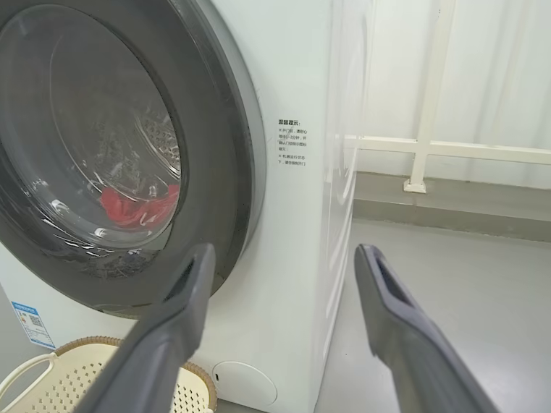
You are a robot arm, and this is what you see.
Question: Please tell me the depth of the point at (229,9) as seen from the camera.
a. 33.5 centimetres
b. 70.5 centimetres
Answer: a. 33.5 centimetres

Question: Identify the one closer to the camera: the point at (543,169) or the point at (131,145).
a. the point at (131,145)
b. the point at (543,169)
Answer: a. the point at (131,145)

Question: Is the point at (355,410) nearer the camera than the point at (156,249), or is it the reverse?
a. the point at (355,410)
b. the point at (156,249)
Answer: b. the point at (156,249)

Question: The point at (99,252) is how far from the camera?
a. 52.2 centimetres
b. 29.6 centimetres
Answer: a. 52.2 centimetres

Question: distance the point at (355,410) and the point at (99,252)
a. 31.8 centimetres
b. 51.5 centimetres
Answer: b. 51.5 centimetres

